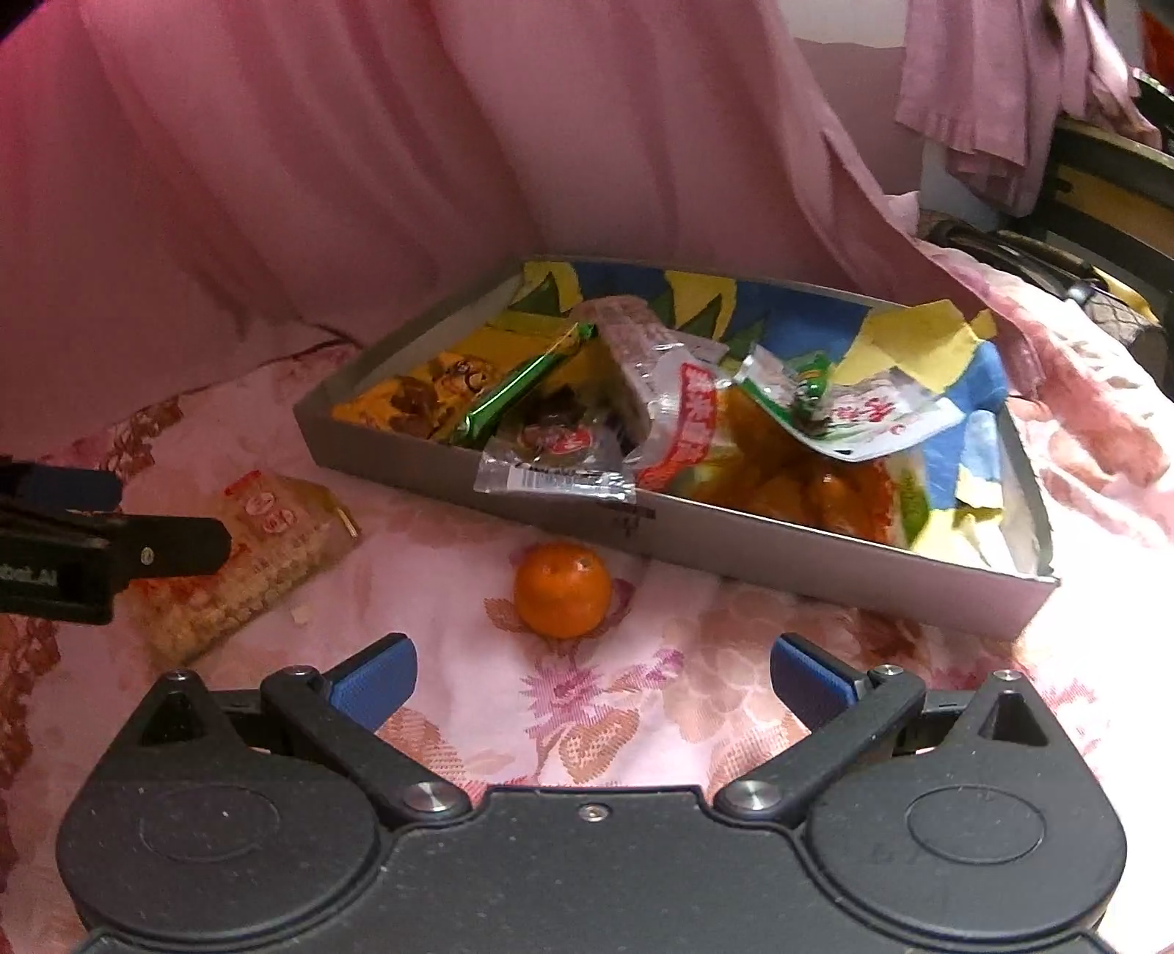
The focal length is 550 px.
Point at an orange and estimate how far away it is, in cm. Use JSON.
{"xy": [562, 589], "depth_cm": 18.4}
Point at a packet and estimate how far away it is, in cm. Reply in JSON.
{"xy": [272, 558], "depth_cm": 19.5}
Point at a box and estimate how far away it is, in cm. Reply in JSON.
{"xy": [734, 547], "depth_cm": 19.2}
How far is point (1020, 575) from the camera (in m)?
0.149
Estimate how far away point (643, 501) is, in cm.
19.3
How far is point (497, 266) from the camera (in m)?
0.411
